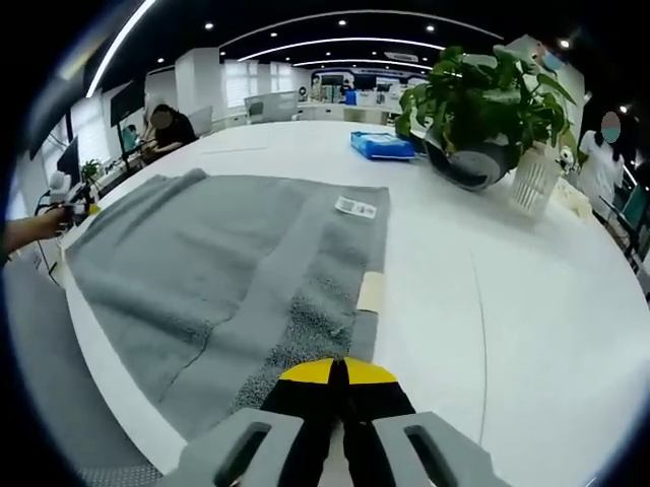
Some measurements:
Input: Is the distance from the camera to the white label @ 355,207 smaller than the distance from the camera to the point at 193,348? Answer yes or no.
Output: no
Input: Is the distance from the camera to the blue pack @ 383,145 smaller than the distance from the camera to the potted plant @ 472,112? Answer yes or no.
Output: no
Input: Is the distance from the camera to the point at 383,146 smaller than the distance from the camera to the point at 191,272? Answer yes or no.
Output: no
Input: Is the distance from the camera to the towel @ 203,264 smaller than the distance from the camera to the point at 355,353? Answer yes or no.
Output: no
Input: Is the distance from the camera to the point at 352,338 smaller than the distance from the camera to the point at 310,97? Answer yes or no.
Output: yes
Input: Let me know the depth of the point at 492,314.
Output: 5.5 inches
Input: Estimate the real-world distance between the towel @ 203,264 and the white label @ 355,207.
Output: 6.7 inches
